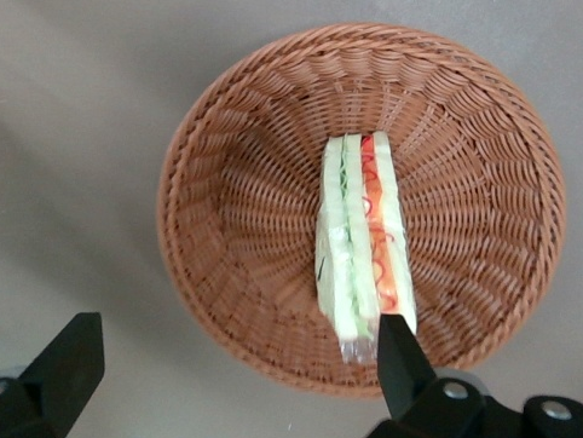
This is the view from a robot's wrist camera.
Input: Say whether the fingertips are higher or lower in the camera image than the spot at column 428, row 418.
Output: higher
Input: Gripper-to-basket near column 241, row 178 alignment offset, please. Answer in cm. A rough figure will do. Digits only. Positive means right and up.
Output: -2, +1
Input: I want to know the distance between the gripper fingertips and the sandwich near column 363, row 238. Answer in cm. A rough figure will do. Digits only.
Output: 16
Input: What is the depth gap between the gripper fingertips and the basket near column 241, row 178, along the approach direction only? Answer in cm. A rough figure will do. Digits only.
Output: 23
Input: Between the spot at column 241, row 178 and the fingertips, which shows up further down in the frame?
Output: the fingertips
